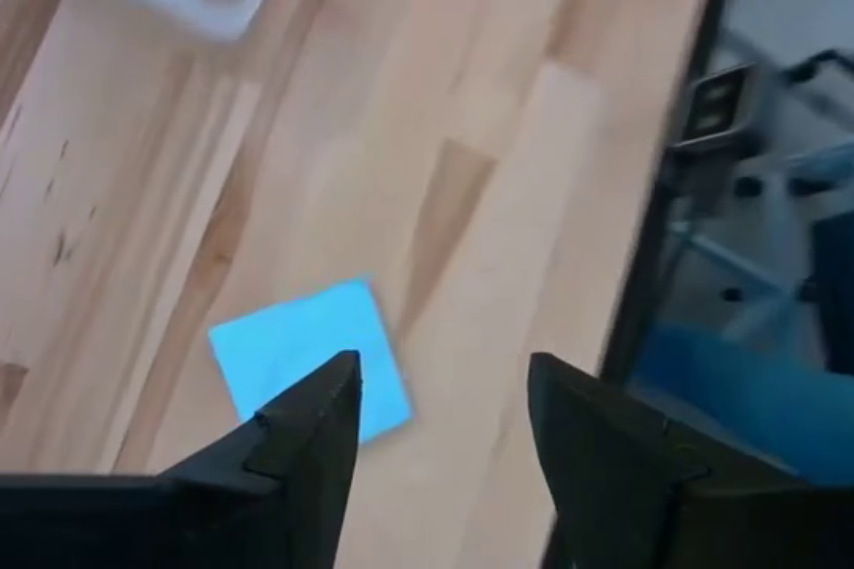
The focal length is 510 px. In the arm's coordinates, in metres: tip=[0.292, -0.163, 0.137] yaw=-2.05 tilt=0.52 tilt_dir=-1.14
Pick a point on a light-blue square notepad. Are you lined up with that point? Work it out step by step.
Light-blue square notepad: pixel (271, 346)
Where the gripper would land: (328, 345)
Gap right in the image ~ -0.027 m
Gap up in the image ~ 0.000 m
Image right, in the arm's axes = (cos(yaw), sin(yaw)) = (cos(-2.05), sin(-2.05)) = (-0.461, -0.887)
Image up, in the arm's axes = (-sin(yaw), cos(yaw)) = (0.887, -0.461)
Move = gap right * image right + gap up * image up = -0.027 * (-0.461, -0.887) + 0.000 * (0.887, -0.461) = (0.012, 0.024) m
Goal = tip + move = (0.292, -0.163) + (0.012, 0.024) = (0.304, -0.139) m
Distance to move = sqrt(0.012**2 + 0.024**2) = 0.027 m
Lined up (within 0.02 m)? 0.027 >= 0.02, so no
